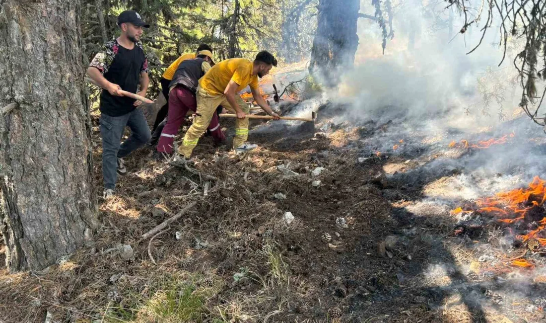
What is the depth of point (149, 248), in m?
3.062
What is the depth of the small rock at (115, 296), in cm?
255.1
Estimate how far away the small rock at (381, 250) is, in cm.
318.0
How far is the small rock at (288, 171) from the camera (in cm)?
468.8
